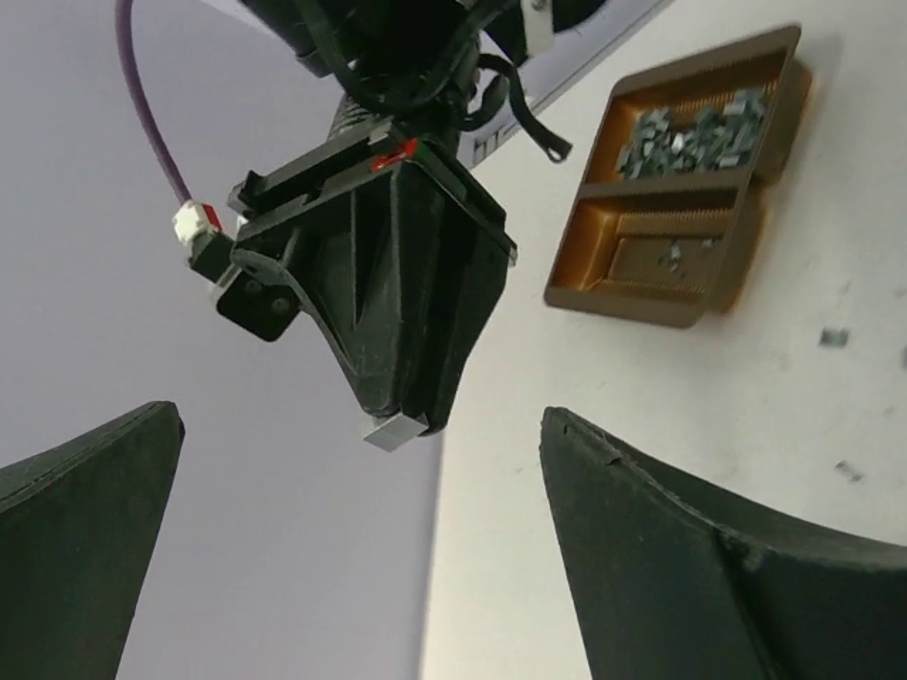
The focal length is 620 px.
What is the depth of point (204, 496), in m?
0.66
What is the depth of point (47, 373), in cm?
61.6
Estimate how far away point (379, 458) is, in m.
0.78
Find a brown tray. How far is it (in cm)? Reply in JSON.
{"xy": [659, 237], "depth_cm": 57.7}
